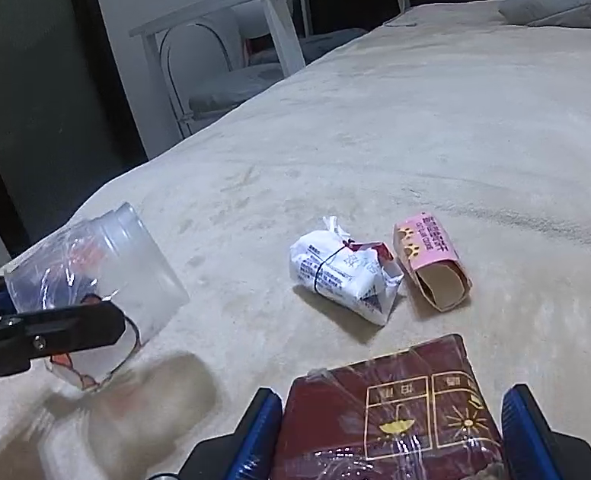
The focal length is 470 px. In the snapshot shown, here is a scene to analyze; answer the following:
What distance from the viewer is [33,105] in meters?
1.428

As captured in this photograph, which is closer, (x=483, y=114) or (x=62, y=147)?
(x=483, y=114)

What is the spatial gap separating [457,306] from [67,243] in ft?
0.665

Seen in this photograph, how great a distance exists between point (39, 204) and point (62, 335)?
1584 mm

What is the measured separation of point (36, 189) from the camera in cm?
148.3

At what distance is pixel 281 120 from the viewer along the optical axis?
618mm

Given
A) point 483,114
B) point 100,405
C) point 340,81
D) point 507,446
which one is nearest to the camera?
point 507,446

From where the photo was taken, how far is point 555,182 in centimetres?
31.1

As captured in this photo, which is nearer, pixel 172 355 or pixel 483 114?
pixel 172 355

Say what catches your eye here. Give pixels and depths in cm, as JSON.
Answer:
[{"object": "dark red wrapped packet", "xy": [389, 454], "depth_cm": 9.4}, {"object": "white crumpled wrapper", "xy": [344, 277], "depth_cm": 25.1}, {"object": "pink cookie box", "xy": [432, 268], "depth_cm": 22.9}]

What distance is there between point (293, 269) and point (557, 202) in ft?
0.618

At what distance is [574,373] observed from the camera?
0.179 meters

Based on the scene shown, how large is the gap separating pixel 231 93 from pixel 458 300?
1.353 metres

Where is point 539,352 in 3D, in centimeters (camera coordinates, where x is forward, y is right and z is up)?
(19.7, 11.6, -5.3)

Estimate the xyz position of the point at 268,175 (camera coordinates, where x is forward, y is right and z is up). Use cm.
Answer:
(44.7, -2.7, 6.2)

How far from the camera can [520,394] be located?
0.095 meters

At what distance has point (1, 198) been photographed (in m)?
1.366

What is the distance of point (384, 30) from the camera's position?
51.14 inches
